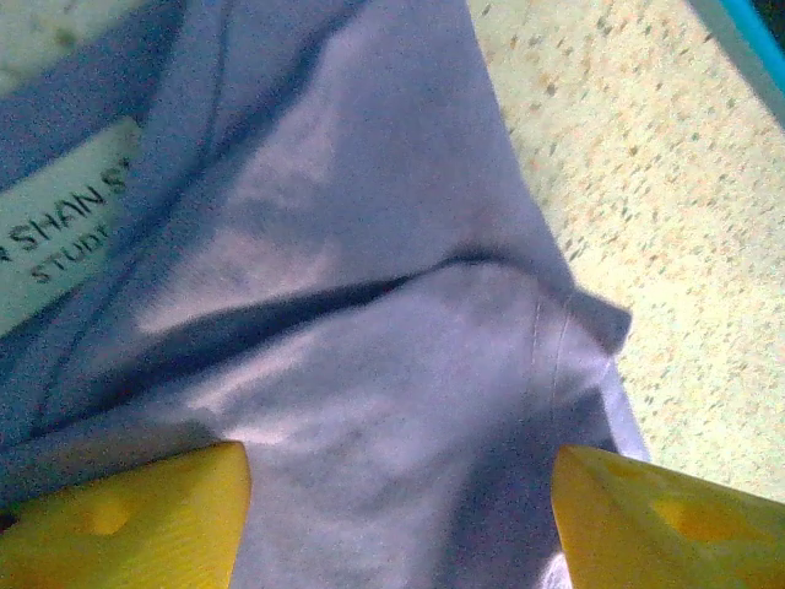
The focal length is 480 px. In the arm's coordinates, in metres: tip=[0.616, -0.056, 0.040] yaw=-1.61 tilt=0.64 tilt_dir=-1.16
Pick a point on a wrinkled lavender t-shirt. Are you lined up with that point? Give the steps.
Wrinkled lavender t-shirt: at (369, 369)
Going straight down, the gripper lands at: (342, 420)
Gap right in the picture ≈ 0.008 m
Gap up in the picture ≈ 0.011 m
Picture right, in the arm's axes = (cos(yaw), sin(yaw)) = (cos(-1.61), sin(-1.61)) = (-0.039, -0.999)
Picture up, in the arm's axes = (-sin(yaw), cos(yaw)) = (0.999, -0.039)
Move = gap right · picture right + gap up · picture up = 0.008 · (-0.039, -0.999) + 0.011 · (0.999, -0.039) = (0.011, -0.008) m
Goal = tip + move = (0.616, -0.056) + (0.011, -0.008) = (0.627, -0.064) m
Distance to move = √(0.011² + (-0.008)²) = 0.014 m
Lined up (within 0.02 m)? 0.014 < 0.02, so yes
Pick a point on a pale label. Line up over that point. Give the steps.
Pale label: at (61, 234)
Going straight down, the gripper lands at: (342, 420)
Gap right in the picture ≈ -0.049 m
Gap up in the picture ≈ 0.047 m
Picture right, in the arm's axes = (cos(yaw), sin(yaw)) = (cos(-1.61), sin(-1.61)) = (-0.039, -0.999)
Picture up, in the arm's axes = (-sin(yaw), cos(yaw)) = (0.999, -0.039)
Move = gap right · picture right + gap up · picture up = -0.049 · (-0.039, -0.999) + 0.047 · (0.999, -0.039) = (0.049, 0.047) m
Goal = tip + move = (0.616, -0.056) + (0.049, 0.047) = (0.665, -0.009) m
Distance to move = √(0.049² + 0.047²) = 0.068 m
Lined up to begin with (within 0.02 m)? 0.068 ≥ 0.02, so no
